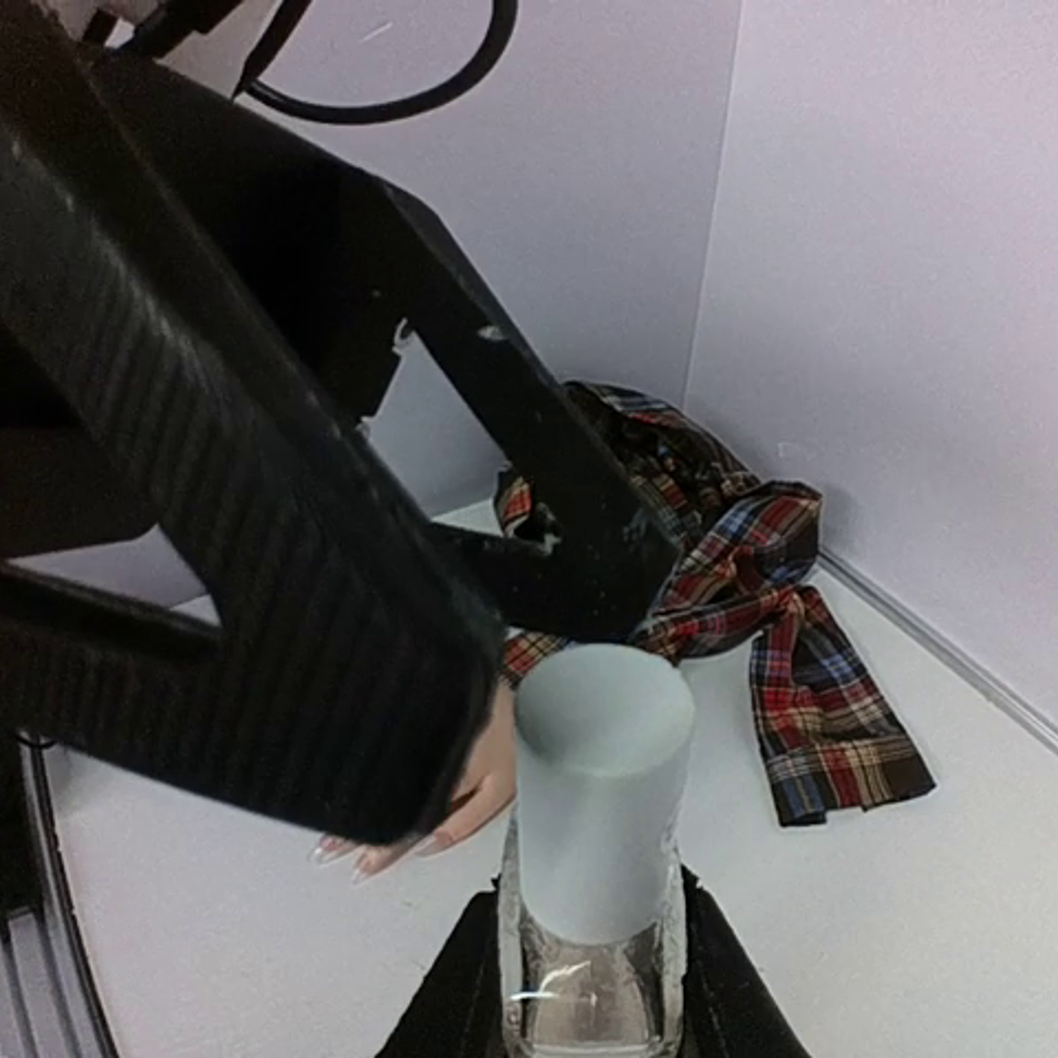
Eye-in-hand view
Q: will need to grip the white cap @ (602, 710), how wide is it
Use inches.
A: 0.6 inches
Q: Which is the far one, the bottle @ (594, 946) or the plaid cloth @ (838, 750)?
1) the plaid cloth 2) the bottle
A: 1
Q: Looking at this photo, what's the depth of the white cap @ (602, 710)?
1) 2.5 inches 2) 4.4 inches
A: 1
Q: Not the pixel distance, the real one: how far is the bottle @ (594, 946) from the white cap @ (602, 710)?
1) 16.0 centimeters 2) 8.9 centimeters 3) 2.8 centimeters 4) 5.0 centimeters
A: 3
